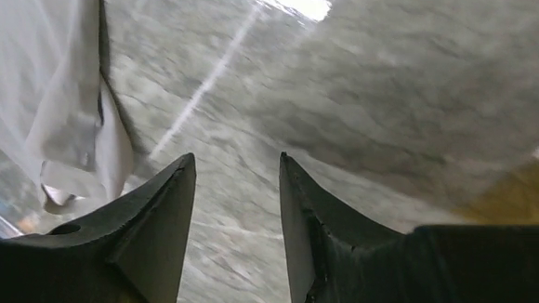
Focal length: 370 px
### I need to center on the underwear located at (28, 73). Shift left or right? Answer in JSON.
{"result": "left"}

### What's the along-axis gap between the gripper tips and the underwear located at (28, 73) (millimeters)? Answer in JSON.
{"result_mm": 94}

